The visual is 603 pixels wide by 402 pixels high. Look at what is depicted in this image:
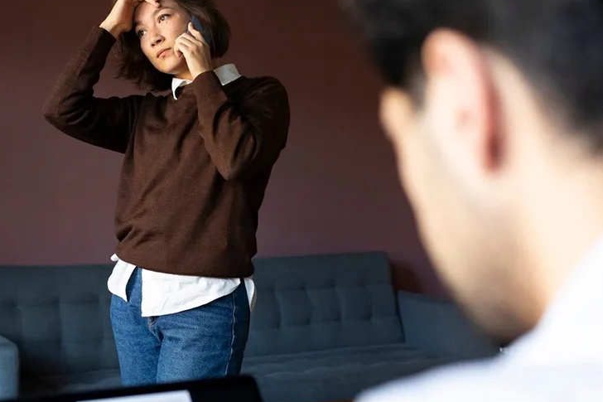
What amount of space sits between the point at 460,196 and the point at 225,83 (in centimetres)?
149

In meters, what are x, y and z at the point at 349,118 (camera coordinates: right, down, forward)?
(0.23, -0.39, 4.38)

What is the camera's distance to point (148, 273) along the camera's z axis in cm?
171

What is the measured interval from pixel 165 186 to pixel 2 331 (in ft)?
6.01

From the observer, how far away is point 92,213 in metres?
3.78

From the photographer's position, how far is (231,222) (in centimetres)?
174

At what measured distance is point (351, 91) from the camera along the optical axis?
4390 millimetres

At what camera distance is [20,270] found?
136 inches

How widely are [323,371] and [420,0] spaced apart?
311 cm

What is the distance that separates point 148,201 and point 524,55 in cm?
142

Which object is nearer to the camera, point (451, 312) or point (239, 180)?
point (239, 180)

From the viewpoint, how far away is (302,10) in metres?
4.26

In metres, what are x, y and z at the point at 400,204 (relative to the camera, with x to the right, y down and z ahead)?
(0.49, 0.02, 4.52)

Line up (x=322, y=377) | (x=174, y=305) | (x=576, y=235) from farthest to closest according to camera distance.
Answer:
(x=322, y=377) > (x=174, y=305) > (x=576, y=235)

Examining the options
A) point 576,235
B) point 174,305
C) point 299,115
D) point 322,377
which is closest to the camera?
point 576,235

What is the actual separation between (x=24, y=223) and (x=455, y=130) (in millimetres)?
3437

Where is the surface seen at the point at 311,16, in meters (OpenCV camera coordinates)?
(0.04, -0.85, 4.28)

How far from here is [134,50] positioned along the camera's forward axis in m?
2.01

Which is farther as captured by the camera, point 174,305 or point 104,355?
point 104,355

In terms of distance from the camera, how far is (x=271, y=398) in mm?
3268

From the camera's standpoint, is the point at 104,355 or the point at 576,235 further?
the point at 104,355

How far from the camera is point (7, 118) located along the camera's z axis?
3621 mm

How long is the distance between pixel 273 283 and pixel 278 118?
217 cm
